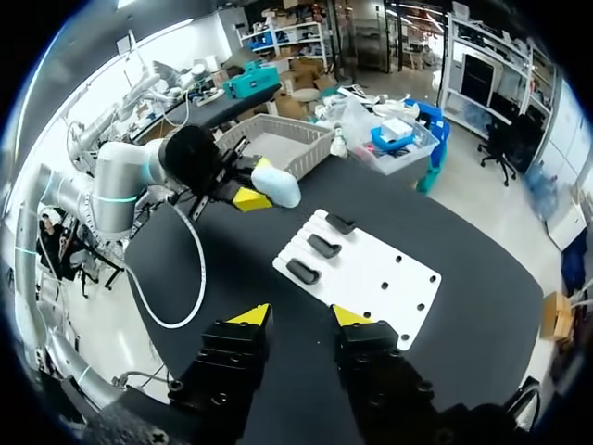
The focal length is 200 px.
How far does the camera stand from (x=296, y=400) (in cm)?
23.7

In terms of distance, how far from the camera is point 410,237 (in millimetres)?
363

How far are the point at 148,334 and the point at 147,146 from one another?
1.413 feet

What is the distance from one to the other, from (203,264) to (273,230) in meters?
0.180

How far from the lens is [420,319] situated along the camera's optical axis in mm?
268

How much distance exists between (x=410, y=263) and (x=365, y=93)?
3.450m

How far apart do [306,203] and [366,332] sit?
385 mm

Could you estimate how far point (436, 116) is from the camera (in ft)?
3.149

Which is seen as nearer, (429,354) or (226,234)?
(429,354)

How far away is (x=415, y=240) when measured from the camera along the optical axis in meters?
0.358

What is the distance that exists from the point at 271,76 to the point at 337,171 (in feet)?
3.817

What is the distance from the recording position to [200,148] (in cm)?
21.0

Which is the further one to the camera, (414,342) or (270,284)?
(270,284)

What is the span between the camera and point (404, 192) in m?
0.428

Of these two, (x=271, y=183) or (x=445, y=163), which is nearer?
(x=271, y=183)

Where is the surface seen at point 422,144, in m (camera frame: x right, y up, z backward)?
(0.527, 0.385, -0.667)

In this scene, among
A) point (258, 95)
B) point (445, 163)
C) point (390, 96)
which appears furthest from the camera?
point (390, 96)

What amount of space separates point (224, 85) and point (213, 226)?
124.9cm

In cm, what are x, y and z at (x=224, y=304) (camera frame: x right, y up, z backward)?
(-15.2, -14.3, -35.1)

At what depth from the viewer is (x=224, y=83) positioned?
3.373 ft

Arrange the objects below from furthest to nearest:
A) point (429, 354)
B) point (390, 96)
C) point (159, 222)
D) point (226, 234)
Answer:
point (390, 96) → point (159, 222) → point (226, 234) → point (429, 354)

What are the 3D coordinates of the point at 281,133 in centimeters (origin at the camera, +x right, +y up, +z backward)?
(-6.9, 35.3, -62.6)

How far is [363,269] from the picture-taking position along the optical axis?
0.338m
